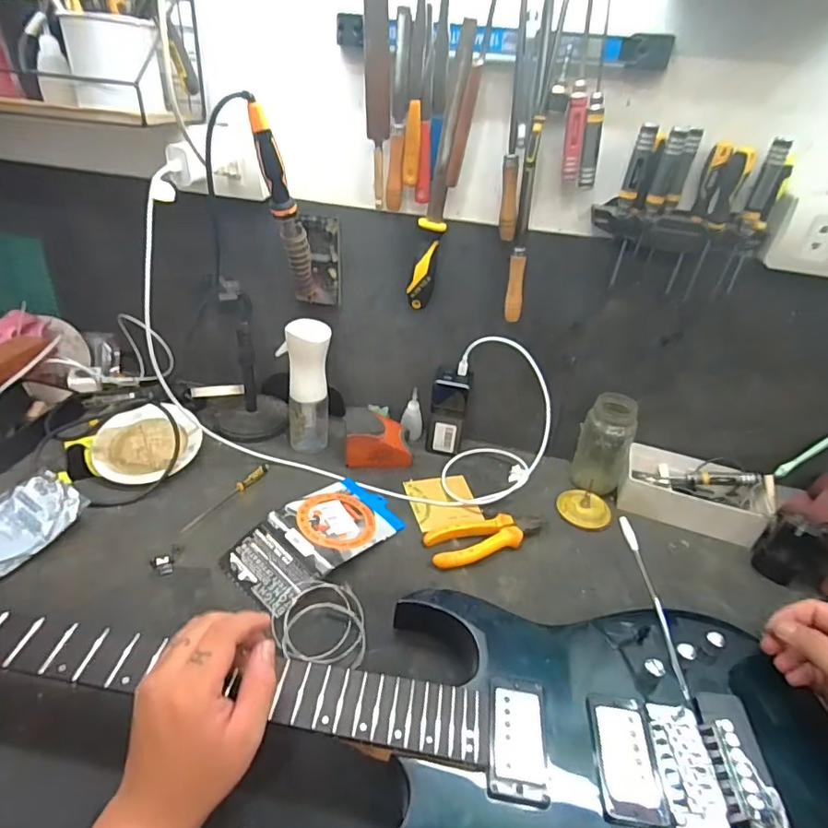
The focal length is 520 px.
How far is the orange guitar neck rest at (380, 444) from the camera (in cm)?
75.6
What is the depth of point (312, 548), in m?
0.604
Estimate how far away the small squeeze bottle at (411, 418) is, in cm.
78.6
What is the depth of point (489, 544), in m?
0.632
